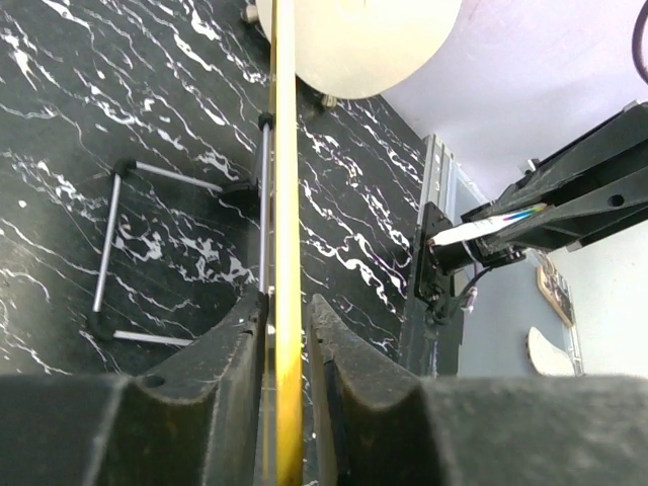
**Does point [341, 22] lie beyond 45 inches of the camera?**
no

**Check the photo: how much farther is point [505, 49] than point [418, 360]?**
6.0 inches

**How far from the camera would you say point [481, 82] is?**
30.2 inches

